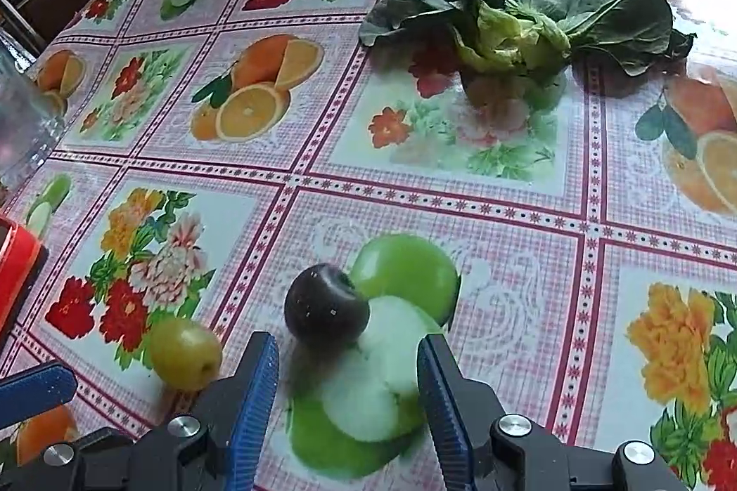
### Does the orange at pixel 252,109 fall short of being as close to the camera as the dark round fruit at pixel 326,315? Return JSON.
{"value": "yes"}

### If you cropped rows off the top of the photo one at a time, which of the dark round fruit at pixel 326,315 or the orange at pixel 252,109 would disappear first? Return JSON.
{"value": "the orange"}

